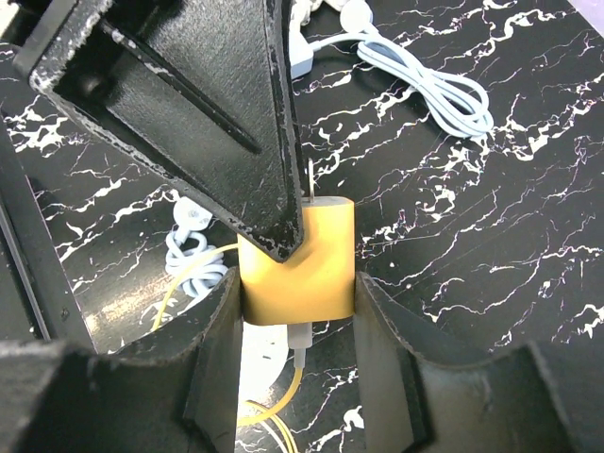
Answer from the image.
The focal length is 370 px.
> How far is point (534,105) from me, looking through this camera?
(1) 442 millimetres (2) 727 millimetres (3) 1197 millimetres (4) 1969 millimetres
(1) 442 millimetres
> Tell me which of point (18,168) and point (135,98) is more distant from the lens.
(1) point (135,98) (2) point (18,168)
(2) point (18,168)
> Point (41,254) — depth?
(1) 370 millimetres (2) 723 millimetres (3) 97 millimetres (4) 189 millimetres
(1) 370 millimetres
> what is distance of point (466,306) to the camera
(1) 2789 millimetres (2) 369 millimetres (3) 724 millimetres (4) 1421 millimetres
(2) 369 millimetres
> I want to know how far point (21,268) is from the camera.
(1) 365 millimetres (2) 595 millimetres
(1) 365 millimetres
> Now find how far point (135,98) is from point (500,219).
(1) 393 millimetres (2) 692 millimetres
(1) 393 millimetres
